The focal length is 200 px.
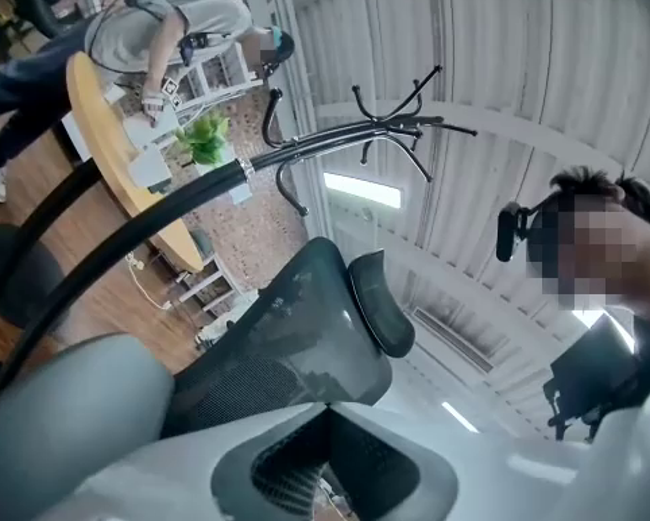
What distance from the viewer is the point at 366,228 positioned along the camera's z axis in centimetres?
308.6

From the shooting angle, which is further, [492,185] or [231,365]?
[492,185]

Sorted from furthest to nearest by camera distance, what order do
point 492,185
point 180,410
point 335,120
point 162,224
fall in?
point 335,120 → point 492,185 → point 162,224 → point 180,410

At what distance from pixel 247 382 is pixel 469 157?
2272 millimetres

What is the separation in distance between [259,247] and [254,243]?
12.3 centimetres

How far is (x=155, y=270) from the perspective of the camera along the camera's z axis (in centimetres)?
205.7

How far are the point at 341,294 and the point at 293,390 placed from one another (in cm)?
24.7

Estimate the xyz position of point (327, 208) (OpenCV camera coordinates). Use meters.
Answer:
(0.033, -0.843, 3.303)

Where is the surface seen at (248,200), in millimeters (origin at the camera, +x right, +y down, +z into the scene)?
(-1126, -920, 2952)

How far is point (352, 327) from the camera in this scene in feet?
1.648

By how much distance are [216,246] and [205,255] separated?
11.28 inches

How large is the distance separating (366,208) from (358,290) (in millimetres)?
2145

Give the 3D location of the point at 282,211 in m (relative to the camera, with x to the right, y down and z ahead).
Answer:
(-0.701, -0.831, 3.377)

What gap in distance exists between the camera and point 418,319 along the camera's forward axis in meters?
2.749

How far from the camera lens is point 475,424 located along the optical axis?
8.144ft

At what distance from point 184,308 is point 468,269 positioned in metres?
3.497

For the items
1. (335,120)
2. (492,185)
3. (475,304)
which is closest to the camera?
(492,185)

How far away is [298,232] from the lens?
3.739 metres

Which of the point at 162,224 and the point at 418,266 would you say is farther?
the point at 418,266

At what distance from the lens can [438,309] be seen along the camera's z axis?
2.711m

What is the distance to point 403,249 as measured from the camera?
272.6cm

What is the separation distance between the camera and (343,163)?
9.381ft

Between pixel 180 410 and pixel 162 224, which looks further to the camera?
pixel 162 224
